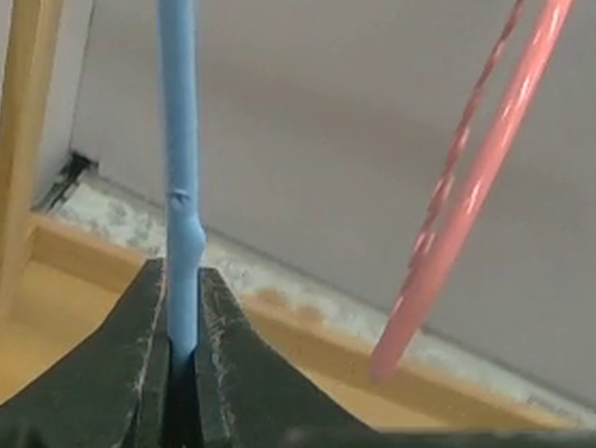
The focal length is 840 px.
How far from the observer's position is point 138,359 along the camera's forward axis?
0.097 m

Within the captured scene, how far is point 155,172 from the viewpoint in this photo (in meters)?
0.913

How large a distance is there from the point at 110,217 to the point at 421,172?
0.321 meters

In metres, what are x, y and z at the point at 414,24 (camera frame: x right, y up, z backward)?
(0.100, 0.173, -0.737)

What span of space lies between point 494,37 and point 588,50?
75 millimetres

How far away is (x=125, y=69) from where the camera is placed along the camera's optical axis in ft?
2.752

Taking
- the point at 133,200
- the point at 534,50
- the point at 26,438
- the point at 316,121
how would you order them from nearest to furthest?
1. the point at 26,438
2. the point at 534,50
3. the point at 316,121
4. the point at 133,200

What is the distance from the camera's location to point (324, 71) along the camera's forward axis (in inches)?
30.88

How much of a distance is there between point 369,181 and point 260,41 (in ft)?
0.580

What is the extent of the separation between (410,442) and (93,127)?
0.899 m

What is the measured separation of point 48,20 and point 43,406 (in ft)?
1.490

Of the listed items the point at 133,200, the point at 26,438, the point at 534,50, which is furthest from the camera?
the point at 133,200

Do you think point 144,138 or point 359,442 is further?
point 144,138

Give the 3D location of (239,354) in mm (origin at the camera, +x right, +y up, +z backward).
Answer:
(-7, -15, -99)

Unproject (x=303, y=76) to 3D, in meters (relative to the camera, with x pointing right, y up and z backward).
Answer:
(0.004, 0.139, -0.792)

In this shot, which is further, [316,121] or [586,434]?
[316,121]

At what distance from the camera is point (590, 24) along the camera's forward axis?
27.61 inches

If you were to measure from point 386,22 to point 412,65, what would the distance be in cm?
4.6

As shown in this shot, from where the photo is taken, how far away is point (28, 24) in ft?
1.570

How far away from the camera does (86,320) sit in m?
0.764

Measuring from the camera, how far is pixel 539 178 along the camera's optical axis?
79.8 cm

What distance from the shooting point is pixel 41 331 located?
74.0cm

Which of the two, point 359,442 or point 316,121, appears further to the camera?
point 316,121
